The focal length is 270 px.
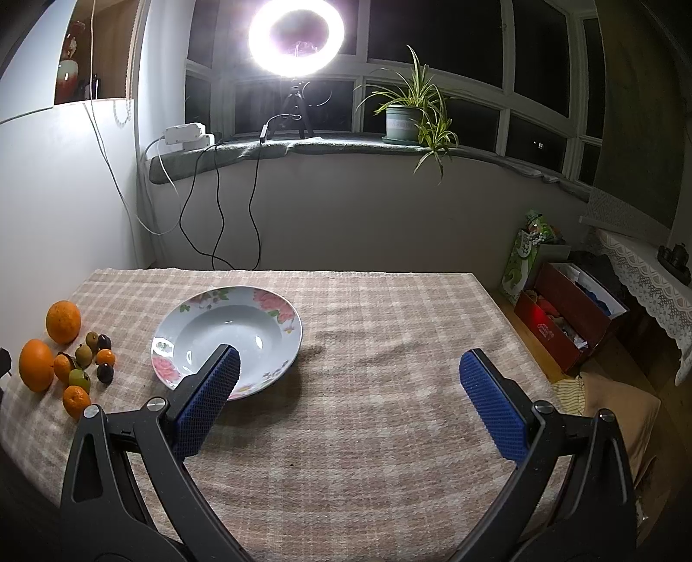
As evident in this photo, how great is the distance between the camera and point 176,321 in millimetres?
273

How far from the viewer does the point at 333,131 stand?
1269 millimetres

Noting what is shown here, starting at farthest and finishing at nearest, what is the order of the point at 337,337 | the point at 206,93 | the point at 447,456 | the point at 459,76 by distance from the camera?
the point at 459,76, the point at 206,93, the point at 337,337, the point at 447,456

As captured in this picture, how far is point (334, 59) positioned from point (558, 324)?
1454 mm

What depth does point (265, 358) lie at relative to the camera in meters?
0.266

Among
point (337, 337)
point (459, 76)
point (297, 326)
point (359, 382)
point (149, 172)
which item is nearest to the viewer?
point (359, 382)

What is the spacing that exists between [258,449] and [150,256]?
2.484ft

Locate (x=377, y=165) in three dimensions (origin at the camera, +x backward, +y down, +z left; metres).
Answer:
(-0.623, -0.267, -0.072)

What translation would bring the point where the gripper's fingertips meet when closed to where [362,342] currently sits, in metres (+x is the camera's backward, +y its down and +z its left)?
(-0.179, 0.046, -0.015)

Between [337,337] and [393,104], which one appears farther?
[393,104]

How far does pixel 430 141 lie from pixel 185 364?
0.579 meters

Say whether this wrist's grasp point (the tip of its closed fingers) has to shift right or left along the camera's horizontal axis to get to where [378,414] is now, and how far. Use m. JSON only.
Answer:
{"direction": "right", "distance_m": 0.027}

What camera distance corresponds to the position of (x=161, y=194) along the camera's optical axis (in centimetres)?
59.5

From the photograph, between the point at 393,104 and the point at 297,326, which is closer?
the point at 297,326

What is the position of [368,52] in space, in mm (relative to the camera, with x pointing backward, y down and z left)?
(-1012, -1131, -102)

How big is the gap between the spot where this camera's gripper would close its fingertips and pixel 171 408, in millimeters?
88

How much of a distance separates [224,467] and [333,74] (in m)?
1.469

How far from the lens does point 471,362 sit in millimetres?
99

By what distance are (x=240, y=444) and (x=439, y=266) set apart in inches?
28.77

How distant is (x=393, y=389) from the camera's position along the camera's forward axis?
25.2cm

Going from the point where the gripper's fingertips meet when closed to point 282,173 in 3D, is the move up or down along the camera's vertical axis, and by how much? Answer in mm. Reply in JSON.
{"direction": "up", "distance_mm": 282}

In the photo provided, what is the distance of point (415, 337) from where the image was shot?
1.040 feet

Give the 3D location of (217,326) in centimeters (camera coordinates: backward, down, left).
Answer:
(-30.3, 6.7, 16.5)

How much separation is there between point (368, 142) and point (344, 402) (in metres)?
0.599

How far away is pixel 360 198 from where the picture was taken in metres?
0.663

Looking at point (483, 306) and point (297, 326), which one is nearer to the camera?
point (297, 326)

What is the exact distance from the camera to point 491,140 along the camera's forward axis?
1291 mm
